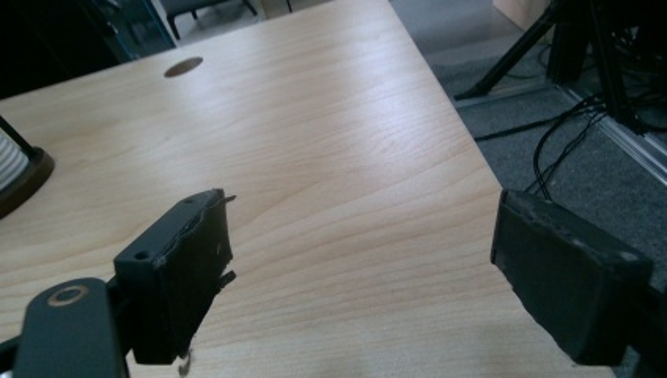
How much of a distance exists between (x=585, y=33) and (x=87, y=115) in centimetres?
137.9

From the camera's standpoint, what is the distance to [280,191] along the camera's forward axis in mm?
195

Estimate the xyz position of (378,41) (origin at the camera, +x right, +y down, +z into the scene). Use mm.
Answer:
(42, -134, 312)

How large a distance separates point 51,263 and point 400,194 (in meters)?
0.21

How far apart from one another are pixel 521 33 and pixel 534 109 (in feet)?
2.19

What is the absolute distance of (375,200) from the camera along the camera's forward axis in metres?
0.17

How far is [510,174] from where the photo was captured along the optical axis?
3.275 ft

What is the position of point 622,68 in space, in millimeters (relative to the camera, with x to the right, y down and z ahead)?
(917, -380, 1075)

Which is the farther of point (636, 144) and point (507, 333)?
point (636, 144)

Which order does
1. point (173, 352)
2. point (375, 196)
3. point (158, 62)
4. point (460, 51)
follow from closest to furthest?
1. point (173, 352)
2. point (375, 196)
3. point (158, 62)
4. point (460, 51)

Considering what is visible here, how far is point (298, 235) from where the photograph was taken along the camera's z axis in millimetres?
168

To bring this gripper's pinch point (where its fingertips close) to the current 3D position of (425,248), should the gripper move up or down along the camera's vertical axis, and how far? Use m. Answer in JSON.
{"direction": "down", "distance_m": 0.019}

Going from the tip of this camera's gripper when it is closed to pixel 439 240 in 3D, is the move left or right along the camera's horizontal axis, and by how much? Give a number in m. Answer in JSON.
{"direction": "right", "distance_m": 0.037}

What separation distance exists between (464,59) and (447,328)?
1674 millimetres

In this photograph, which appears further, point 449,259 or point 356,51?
point 356,51

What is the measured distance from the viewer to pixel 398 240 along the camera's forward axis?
151 mm

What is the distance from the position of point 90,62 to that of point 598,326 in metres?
1.67

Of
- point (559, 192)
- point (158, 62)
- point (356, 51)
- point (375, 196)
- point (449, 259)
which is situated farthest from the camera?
point (559, 192)

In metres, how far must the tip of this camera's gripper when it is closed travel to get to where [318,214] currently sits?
0.07

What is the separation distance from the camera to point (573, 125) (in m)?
1.06

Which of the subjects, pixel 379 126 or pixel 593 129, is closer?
pixel 379 126

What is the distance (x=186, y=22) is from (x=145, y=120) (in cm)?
373.3

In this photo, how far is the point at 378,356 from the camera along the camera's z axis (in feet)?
0.39

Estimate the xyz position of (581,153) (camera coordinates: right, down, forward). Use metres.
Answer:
(0.712, -0.100, 0.970)

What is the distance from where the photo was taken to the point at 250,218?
0.19 metres

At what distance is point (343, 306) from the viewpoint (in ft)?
0.44

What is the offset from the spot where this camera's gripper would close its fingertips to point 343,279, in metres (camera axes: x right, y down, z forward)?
(-0.004, 0.032, 0.031)
